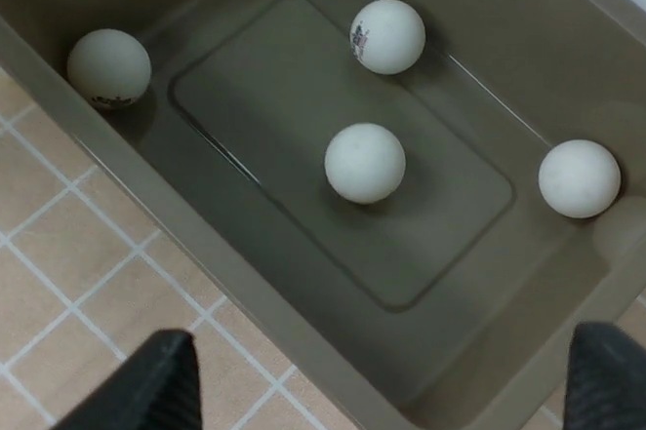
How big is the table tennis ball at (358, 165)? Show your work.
Real size: about 4.0 cm
Opposite edges: (329, 181), (400, 145)
Size in the image = sqrt((400 - 329)^2 + (181 - 145)^2) = 80 px
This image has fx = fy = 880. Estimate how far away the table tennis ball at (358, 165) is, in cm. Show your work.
Depth = focal length * real size / size in the image = 880 * 4.0 / 80 = 44.0 cm
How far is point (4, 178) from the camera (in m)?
0.440
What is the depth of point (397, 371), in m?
0.421
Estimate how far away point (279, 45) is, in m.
0.489
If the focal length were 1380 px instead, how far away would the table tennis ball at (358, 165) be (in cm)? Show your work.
Depth = focal length * real size / size in the image = 1380 * 4.0 / 80 = 69.0 cm
